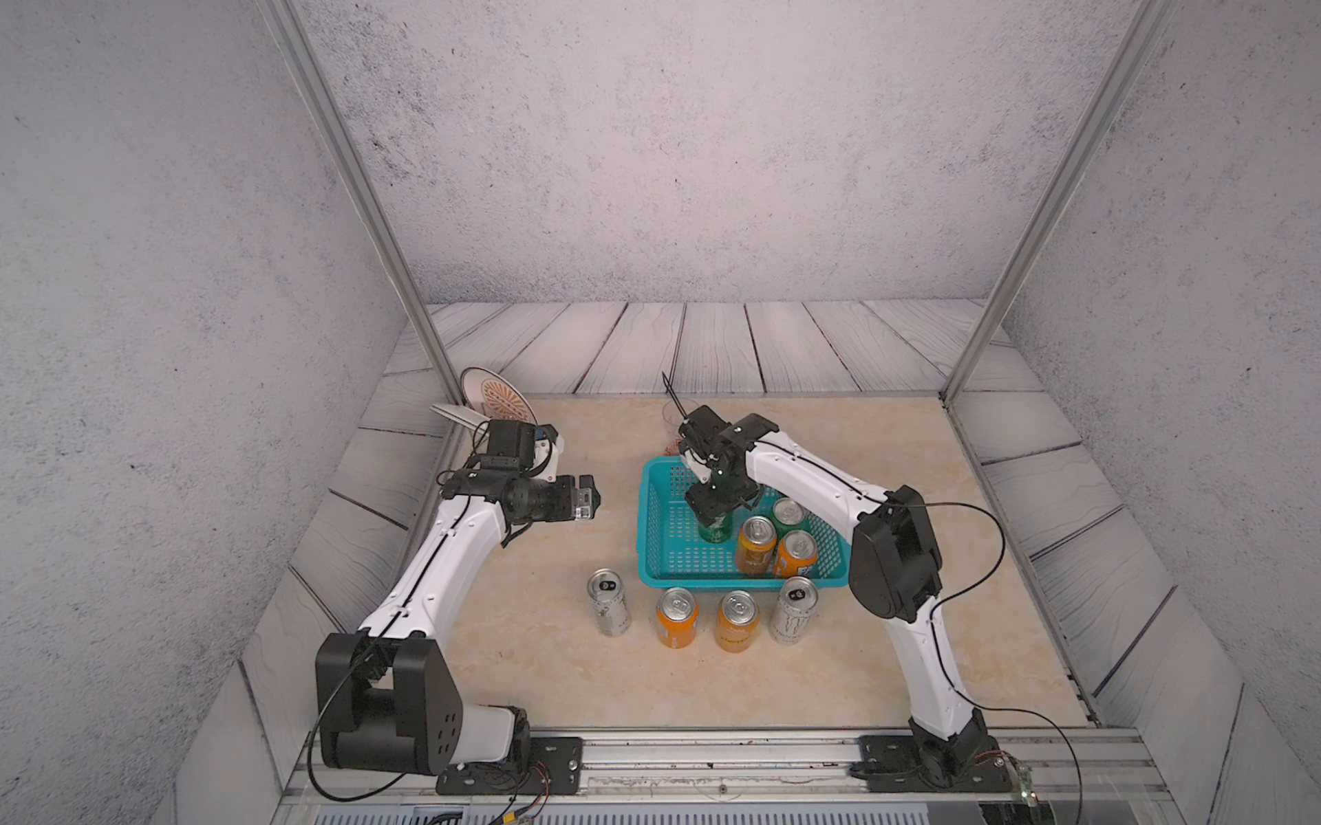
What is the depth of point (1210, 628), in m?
0.67
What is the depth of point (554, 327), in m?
1.12
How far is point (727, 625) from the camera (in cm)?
77.5
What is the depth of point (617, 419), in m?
1.19
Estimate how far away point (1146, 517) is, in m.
0.76
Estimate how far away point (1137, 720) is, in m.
0.78
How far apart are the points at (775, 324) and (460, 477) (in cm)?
74.7
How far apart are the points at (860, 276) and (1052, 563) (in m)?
0.64
